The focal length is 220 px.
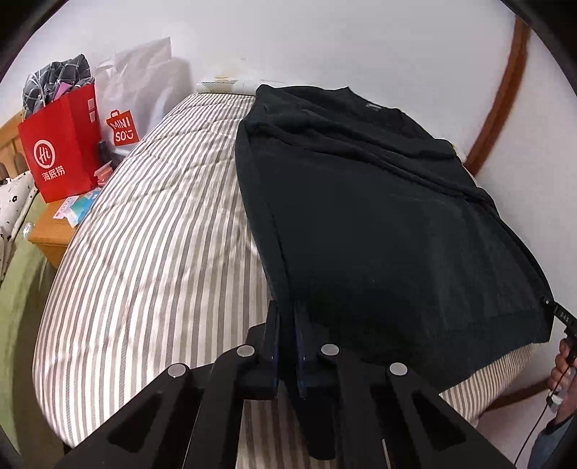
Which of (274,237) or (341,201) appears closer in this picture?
(274,237)

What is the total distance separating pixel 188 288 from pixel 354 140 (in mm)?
320

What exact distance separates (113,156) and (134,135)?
10.4 centimetres

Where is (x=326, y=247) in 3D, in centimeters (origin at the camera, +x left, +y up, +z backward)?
(-3.1, 0.1, -16.7)

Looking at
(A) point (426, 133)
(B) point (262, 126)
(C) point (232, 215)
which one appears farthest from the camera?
(A) point (426, 133)

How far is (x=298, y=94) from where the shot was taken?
416 mm

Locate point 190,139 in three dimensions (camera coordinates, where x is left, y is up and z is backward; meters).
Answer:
(0.134, 0.154, -0.268)

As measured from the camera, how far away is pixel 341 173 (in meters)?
0.236

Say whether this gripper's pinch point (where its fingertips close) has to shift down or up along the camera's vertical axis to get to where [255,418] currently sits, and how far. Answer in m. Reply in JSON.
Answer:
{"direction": "down", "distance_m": 0.061}

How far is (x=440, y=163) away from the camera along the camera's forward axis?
1.163 ft

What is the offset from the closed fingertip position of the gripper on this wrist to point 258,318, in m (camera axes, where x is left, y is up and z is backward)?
(0.017, -0.010, -0.006)

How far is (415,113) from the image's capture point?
0.515 metres

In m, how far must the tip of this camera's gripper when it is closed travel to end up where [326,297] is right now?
0.031

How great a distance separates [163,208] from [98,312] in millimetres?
109

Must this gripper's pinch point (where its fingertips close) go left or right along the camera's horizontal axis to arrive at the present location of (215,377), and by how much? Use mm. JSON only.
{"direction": "left", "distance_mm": 22}

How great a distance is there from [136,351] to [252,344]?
0.087 m

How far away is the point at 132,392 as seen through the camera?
8.7cm

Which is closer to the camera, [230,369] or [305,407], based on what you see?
[230,369]

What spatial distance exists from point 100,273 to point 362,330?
7.76 inches

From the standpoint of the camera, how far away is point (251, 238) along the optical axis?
17.6 centimetres

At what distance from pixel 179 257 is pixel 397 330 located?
0.169m

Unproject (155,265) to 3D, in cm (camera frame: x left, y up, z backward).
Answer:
(9.5, -1.3, -14.4)

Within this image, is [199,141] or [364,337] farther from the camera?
[199,141]

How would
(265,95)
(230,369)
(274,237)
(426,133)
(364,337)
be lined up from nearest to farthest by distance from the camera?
1. (230,369)
2. (364,337)
3. (274,237)
4. (265,95)
5. (426,133)

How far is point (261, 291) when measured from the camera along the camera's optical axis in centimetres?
14.9

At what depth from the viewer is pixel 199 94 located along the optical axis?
1.380 feet

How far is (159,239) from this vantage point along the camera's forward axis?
159 millimetres
